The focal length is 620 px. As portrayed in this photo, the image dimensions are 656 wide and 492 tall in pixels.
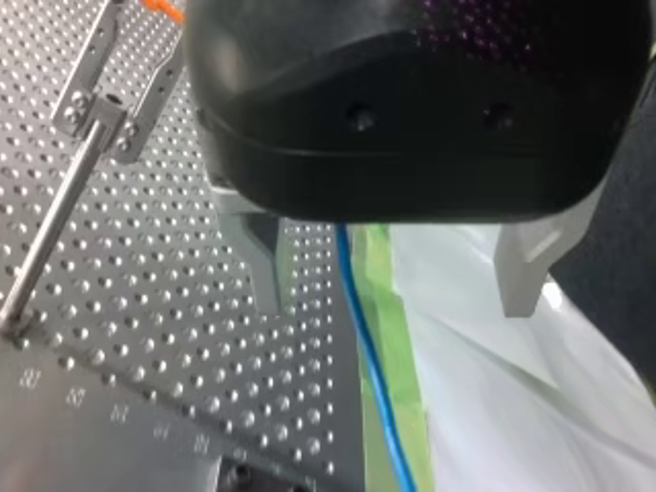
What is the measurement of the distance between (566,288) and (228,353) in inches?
23.71

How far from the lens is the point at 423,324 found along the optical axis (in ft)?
1.647

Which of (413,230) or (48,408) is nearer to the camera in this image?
(48,408)

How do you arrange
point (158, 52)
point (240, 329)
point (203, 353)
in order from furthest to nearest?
point (158, 52), point (240, 329), point (203, 353)

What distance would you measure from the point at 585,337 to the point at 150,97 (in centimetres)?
66.9

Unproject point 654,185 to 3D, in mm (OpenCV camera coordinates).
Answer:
(406, -75, 766)

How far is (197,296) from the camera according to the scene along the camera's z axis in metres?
0.367

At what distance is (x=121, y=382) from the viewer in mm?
292

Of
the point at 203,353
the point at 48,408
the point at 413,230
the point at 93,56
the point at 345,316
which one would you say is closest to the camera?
the point at 93,56

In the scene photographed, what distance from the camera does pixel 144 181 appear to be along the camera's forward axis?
16.69 inches

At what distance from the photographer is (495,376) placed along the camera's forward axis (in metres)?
0.513

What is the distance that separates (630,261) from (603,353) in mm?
121

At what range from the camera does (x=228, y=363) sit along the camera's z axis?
1.118 ft

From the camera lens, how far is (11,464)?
0.775ft

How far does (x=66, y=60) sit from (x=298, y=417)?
0.331 metres

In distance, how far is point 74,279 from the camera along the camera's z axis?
32.3 centimetres

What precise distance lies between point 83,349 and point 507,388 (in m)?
0.348

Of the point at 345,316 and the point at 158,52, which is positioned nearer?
the point at 345,316

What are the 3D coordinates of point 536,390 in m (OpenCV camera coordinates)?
(0.187, 0.130, 0.550)

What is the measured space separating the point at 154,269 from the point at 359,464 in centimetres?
16.1

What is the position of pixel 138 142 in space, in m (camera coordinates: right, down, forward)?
(-0.070, -0.038, 0.235)

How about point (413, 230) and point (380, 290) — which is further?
point (413, 230)

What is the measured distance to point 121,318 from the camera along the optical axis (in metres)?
0.322
